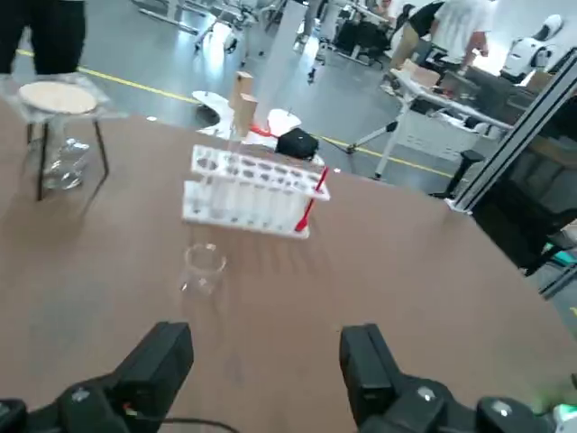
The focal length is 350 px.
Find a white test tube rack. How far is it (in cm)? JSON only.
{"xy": [255, 194], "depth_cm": 56.8}
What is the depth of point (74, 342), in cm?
35.3
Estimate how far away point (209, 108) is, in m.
2.663
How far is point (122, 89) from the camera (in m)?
2.407
